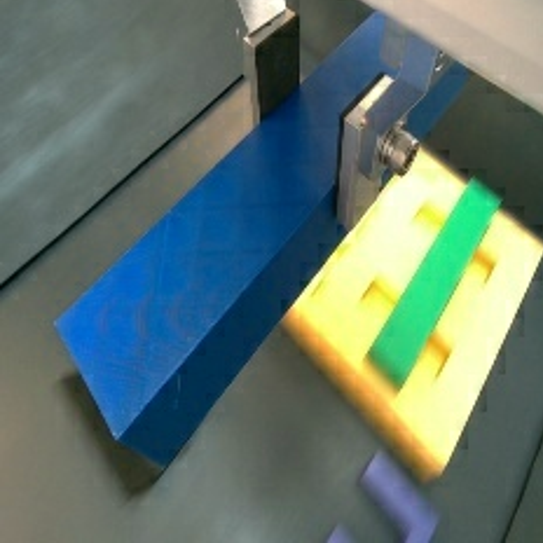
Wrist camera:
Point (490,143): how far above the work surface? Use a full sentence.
Measured up from the work surface, point (490,143) is at 5.1 cm.
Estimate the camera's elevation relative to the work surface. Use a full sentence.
The lens's height over the work surface is 40.1 cm.
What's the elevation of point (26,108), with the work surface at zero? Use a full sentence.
Relative to the work surface, the height of point (26,108) is 8.2 cm.
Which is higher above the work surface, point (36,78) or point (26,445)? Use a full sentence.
Of point (36,78) and point (26,445), point (36,78) is higher.
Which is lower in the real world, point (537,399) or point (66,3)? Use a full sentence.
The one that's lower is point (537,399).
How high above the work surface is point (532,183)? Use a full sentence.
Point (532,183) is 4.4 cm above the work surface.
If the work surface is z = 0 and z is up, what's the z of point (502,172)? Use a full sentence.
Relative to the work surface, the height of point (502,172) is 3.4 cm.
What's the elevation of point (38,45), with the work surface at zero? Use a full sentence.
Relative to the work surface, the height of point (38,45) is 11.0 cm.
